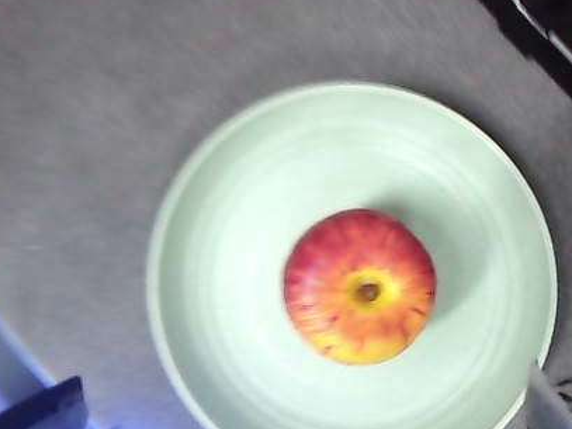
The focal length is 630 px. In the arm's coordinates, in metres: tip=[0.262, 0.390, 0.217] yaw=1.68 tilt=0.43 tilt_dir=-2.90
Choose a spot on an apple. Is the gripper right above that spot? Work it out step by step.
Apple: pixel (359, 286)
Spot straight below the gripper: (329, 352)
Gap right in the image ≈ 0.012 m
Gap up in the image ≈ 0.028 m
Image right, in the arm's axes = (cos(yaw), sin(yaw)) = (cos(1.68), sin(1.68)) = (-0.109, 0.994)
Image up, in the arm's axes = (-sin(yaw), cos(yaw)) = (-0.994, -0.109)
Move = gap right × image right + gap up × image up = 0.012 × (-0.109, 0.994) + 0.028 × (-0.994, -0.109) = (-0.029, 0.009) m
New position = tip + move = (0.262, 0.390) + (-0.029, 0.009) = (0.233, 0.399) m
Distance to move = √((-0.029)² + 0.009²) = 0.030 m
Lined up (within 0.02 m)? 0.030 ≥ 0.02, so no
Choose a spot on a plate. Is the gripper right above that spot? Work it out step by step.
Plate: pixel (234, 220)
Spot straight below the gripper: (329, 352)
Gap right in the image ≈ -0.051 m
Gap up in the image ≈ 0.063 m
Image right, in the arm's axes = (cos(yaw), sin(yaw)) = (cos(1.68), sin(1.68)) = (-0.109, 0.994)
Image up, in the arm's axes = (-sin(yaw), cos(yaw)) = (-0.994, -0.109)
Move = gap right × image right + gap up × image up = -0.051 × (-0.109, 0.994) + 0.063 × (-0.994, -0.109) = (-0.057, -0.058) m
New position = tip + move = (0.262, 0.390) + (-0.057, -0.058) = (0.205, 0.332) m
Distance to move = √((-0.057)² + (-0.058)²) = 0.081 m
Lined up (within 0.02 m)? 0.081 ≥ 0.02, so no
